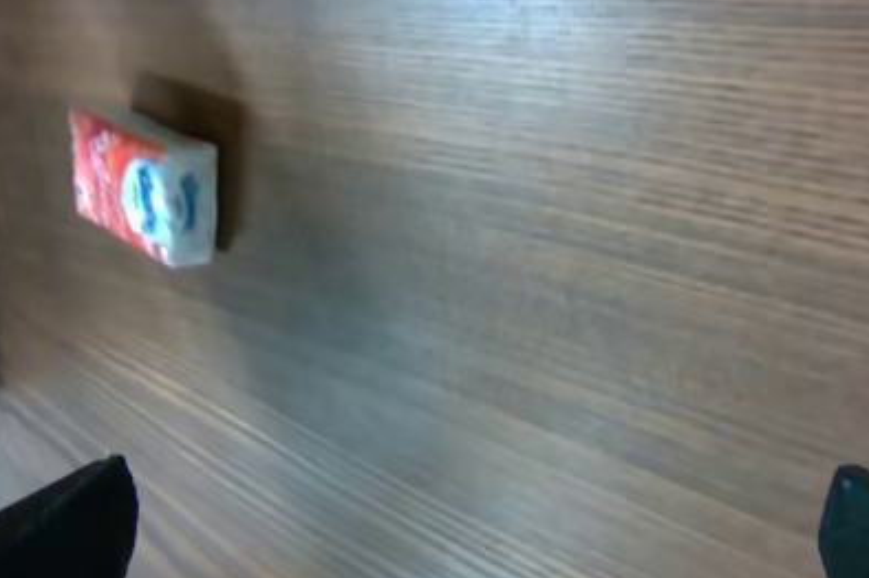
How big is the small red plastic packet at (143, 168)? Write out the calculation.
Actual size ≈ 5.8 cm
Endpoints: (143, 118), (143, 250)
Size in the image = 250 − 118 = 132 px
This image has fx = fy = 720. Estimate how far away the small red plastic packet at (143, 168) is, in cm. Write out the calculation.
Depth = focal length × actual size / size in the image = 720 × 5.8 / 132 = 31.6 cm
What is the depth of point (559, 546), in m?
0.24
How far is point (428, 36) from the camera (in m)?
0.23
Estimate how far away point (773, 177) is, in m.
0.18
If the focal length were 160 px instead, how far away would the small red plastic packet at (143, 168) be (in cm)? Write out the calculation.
Depth = focal length × actual size / size in the image = 160 × 5.8 / 132 = 7.0 cm
